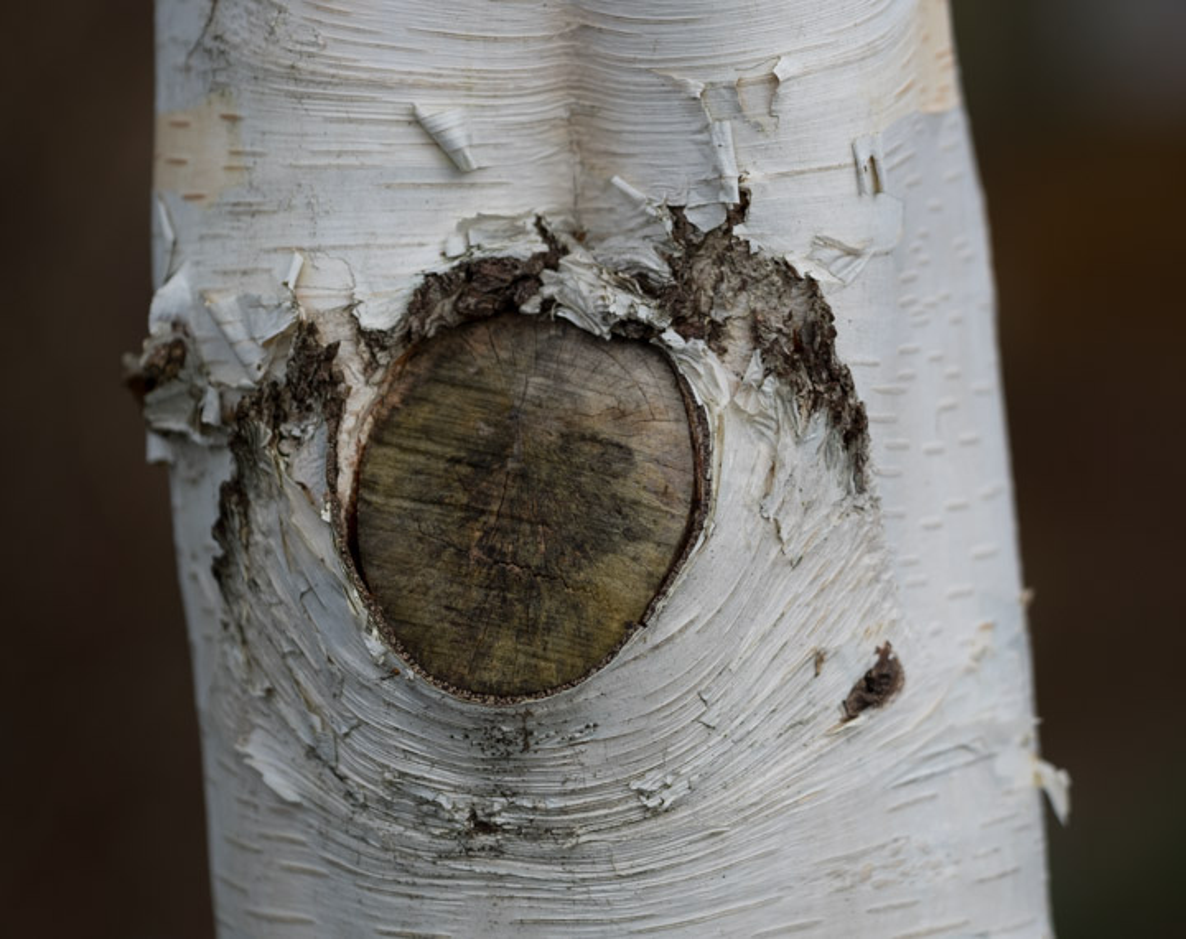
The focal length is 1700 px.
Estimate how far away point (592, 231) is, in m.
0.278
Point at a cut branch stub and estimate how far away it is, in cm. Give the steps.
Position in the image: (522, 501)
Edge pixels: (450, 689), (592, 336)
Size in the image = sqrt((592 - 450)^2 + (689 - 336)^2) = 380 px
Physical size: about 5.8 cm
Distance = focal length * physical size / size in the image = 1700 * 5.8 / 380 = 25.9 cm
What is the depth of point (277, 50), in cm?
26.9
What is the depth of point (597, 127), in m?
0.276
